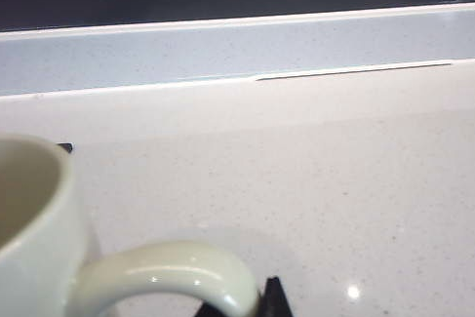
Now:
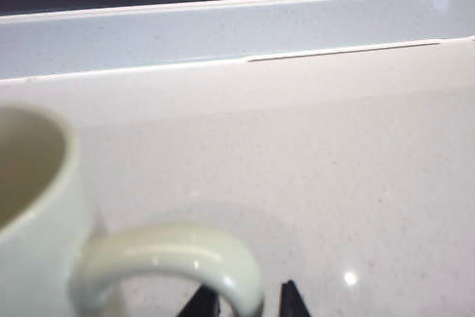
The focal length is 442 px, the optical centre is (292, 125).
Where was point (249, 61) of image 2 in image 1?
[257, 80]
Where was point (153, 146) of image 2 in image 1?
[157, 165]
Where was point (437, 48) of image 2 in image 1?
[448, 69]
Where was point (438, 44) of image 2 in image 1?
[449, 65]
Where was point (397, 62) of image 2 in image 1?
[406, 83]
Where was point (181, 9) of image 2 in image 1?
[190, 27]
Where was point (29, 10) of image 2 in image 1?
[39, 27]
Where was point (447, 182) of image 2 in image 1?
[459, 207]
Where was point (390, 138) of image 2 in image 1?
[400, 160]
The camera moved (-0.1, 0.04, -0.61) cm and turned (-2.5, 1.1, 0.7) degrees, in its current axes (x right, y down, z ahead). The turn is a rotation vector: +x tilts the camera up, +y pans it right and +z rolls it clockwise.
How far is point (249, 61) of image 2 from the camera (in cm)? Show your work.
In image 1: (257, 80)
Lens distortion: small
Without the rotation = (257, 80) rotated by (2.5, -1.1, -0.7) degrees = (248, 61)
Parallax in x = 248 - 249 = -1 px, too small to triangulate
Estimated depth: about 42.2 cm
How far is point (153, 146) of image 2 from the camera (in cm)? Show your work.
In image 1: (157, 165)
Lens distortion: small
Without the rotation = (157, 165) rotated by (2.5, -1.1, -0.7) degrees = (148, 148)
Parallax in x = 148 - 153 = -5 px, too small to triangulate
Estimated depth: about 28.4 cm
